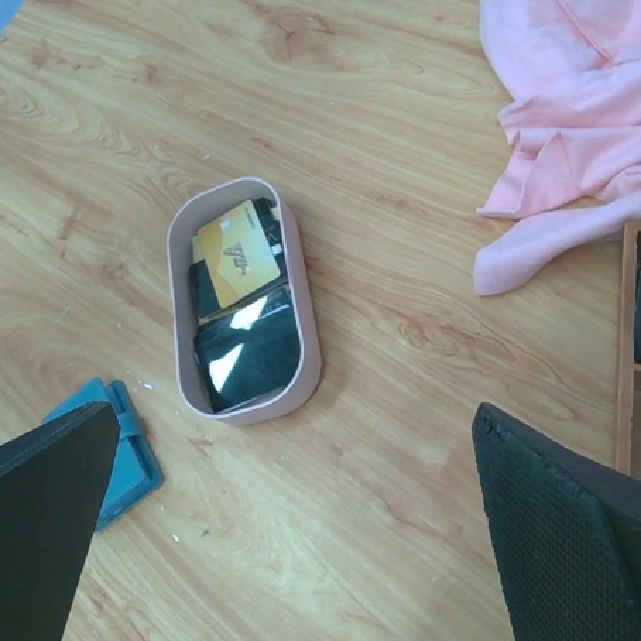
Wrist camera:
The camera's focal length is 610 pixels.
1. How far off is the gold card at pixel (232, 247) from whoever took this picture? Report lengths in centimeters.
48.7 cm.
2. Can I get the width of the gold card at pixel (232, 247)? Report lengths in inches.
2.1 in.
